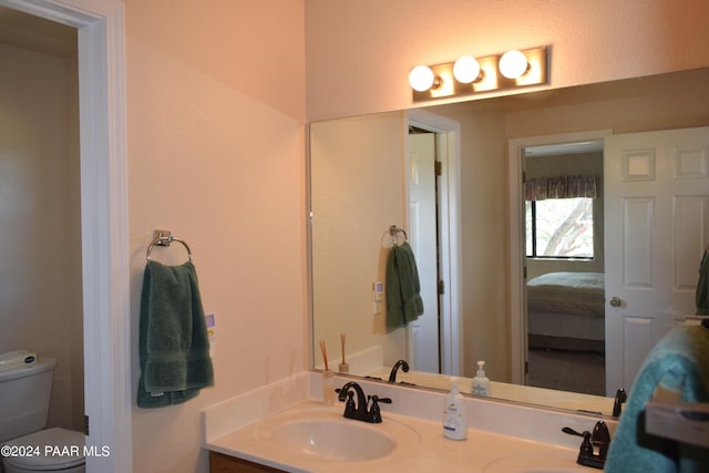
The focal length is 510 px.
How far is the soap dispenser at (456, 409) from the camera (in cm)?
168.4
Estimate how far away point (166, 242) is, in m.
1.54
